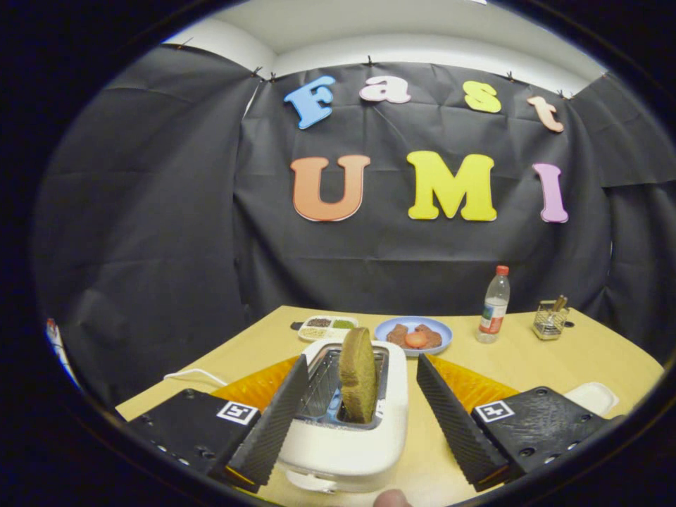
Which is the closer of the two, point x=206, y=390 or the small white divided tray? If it isn't there, say N/A.
Answer: point x=206, y=390
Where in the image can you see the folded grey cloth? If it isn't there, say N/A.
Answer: N/A
Tell me the distance between the camera and the wooden table seen at x=546, y=359. If it isn't there, say N/A.
Answer: 11.8 in
The blue plate or point x=534, y=198: which one is farther away from the camera? If it isn't there, say N/A.
Answer: point x=534, y=198
